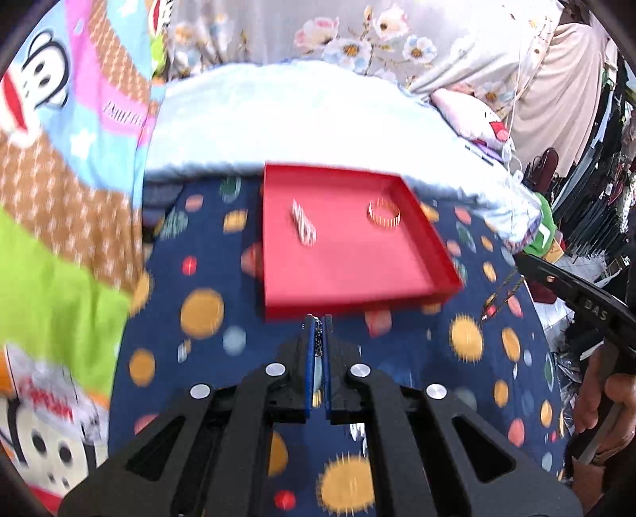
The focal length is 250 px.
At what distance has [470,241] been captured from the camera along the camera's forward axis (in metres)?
0.418

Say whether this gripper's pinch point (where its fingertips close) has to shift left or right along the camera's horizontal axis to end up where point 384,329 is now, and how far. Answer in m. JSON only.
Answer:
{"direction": "right", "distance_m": 0.077}

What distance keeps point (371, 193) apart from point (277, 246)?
0.713 ft

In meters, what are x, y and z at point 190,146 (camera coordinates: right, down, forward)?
(-0.231, -0.204, 0.366)

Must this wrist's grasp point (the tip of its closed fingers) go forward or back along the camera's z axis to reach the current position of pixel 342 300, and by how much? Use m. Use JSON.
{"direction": "forward", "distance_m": 0.103}

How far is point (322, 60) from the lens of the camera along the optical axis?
0.831m

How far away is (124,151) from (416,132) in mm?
769

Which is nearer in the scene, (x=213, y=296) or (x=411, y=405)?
(x=411, y=405)

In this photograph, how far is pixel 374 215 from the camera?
0.395 m

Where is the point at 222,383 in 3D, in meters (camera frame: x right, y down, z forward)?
(-0.094, 0.121, 0.203)

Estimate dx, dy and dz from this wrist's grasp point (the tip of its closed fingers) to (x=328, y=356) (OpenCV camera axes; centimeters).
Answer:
(0.4, 0.1, -4.6)

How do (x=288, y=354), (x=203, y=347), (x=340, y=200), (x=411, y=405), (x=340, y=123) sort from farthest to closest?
(x=340, y=123)
(x=340, y=200)
(x=203, y=347)
(x=288, y=354)
(x=411, y=405)

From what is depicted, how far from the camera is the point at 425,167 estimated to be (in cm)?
49.4

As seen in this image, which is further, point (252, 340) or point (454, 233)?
point (454, 233)

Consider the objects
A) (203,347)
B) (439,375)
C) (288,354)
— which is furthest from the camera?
(439,375)

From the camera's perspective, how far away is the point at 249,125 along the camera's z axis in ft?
1.466

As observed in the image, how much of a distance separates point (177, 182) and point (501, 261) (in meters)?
0.648

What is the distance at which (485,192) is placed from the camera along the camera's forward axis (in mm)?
519

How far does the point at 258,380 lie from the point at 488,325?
37.0 centimetres

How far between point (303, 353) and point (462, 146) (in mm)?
957

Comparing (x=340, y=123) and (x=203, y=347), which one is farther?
(x=340, y=123)

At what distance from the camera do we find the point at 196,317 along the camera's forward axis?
239 mm

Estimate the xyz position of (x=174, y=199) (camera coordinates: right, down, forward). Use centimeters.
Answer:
(-28.1, -11.6, 40.9)

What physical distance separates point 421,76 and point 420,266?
43.06 inches

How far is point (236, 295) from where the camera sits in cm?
26.6

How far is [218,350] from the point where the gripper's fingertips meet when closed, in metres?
0.150

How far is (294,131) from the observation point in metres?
0.462
